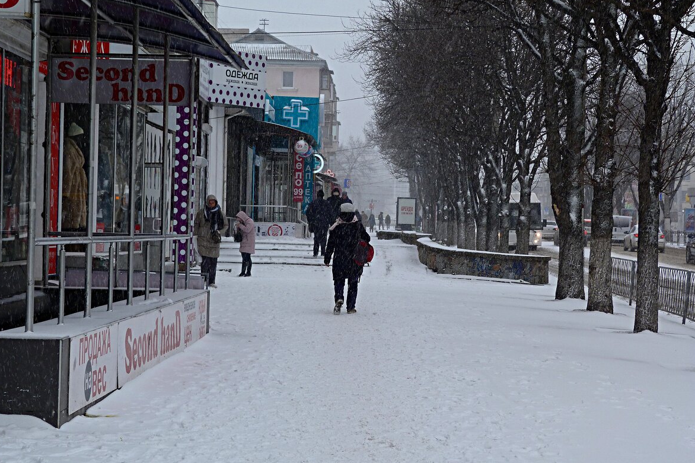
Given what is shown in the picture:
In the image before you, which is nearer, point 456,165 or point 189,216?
point 189,216

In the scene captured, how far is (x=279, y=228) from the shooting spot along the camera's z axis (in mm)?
28894

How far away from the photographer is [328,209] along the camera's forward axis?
71.8 feet

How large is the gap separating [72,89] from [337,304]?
5102mm

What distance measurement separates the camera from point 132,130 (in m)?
7.36

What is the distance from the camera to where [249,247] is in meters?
17.9

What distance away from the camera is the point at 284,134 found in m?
30.7

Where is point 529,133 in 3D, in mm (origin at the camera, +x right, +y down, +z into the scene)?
(5445, -2931, 24346)

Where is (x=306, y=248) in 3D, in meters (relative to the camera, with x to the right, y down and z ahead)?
(-1.26, 0.53, 25.28)

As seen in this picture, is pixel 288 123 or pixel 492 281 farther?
pixel 288 123

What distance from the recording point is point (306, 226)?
3544 centimetres

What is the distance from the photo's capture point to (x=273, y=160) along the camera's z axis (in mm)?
38312

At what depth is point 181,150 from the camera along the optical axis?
1543cm

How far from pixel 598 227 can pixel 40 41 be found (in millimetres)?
9328

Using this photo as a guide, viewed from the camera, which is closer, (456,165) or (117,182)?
(117,182)

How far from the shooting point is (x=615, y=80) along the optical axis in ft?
44.0

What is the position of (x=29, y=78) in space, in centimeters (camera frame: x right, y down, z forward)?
(-403, -194, 1029)

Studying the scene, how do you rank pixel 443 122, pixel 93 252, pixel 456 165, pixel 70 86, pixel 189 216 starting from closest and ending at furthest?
1. pixel 70 86
2. pixel 93 252
3. pixel 189 216
4. pixel 443 122
5. pixel 456 165

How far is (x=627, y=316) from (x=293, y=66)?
61.0m

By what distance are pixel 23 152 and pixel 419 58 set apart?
15.7 metres

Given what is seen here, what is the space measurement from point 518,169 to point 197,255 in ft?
35.5

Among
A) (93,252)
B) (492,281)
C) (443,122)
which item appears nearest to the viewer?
(93,252)

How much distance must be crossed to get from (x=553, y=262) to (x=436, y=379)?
26336 millimetres
